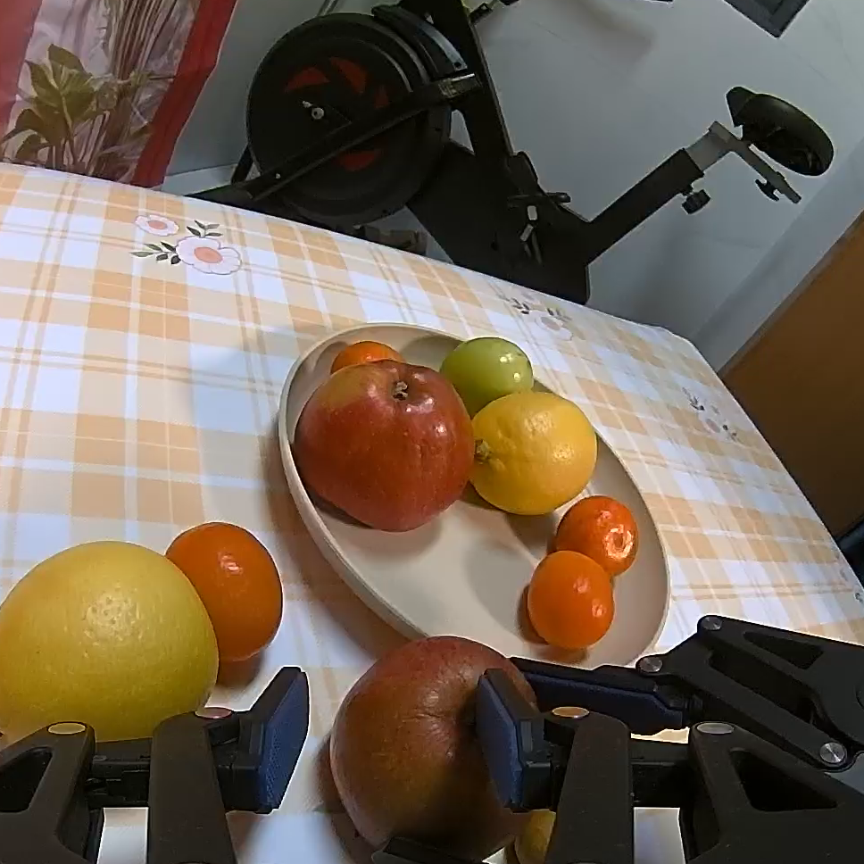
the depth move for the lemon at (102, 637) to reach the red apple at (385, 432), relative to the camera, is farther
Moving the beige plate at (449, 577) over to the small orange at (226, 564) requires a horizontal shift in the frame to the left.
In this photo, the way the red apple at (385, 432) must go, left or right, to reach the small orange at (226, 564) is left.
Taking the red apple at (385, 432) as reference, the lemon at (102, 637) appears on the left side in the photo.
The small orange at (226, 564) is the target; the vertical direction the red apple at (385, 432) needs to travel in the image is down.
